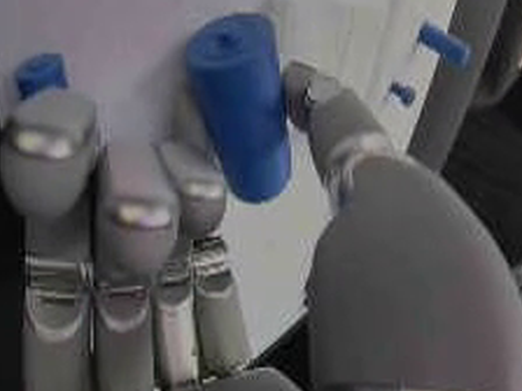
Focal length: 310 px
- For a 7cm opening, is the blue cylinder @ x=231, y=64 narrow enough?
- yep
